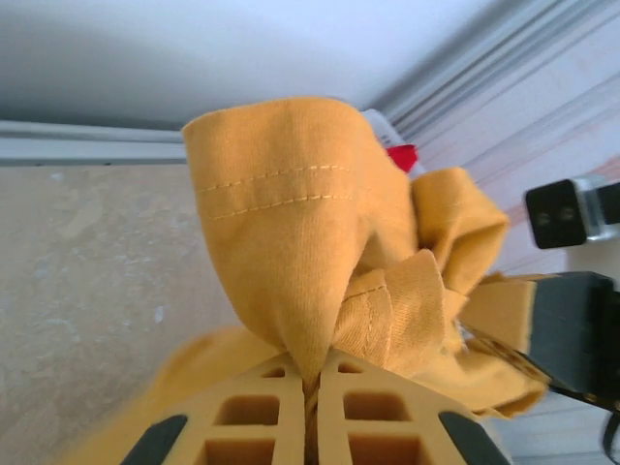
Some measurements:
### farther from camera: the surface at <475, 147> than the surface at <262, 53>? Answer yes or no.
yes

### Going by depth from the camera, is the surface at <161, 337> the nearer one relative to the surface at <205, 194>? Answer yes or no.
no

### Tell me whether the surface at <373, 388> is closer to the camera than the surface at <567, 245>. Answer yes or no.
yes

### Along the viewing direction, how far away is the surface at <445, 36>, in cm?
64.5 centimeters

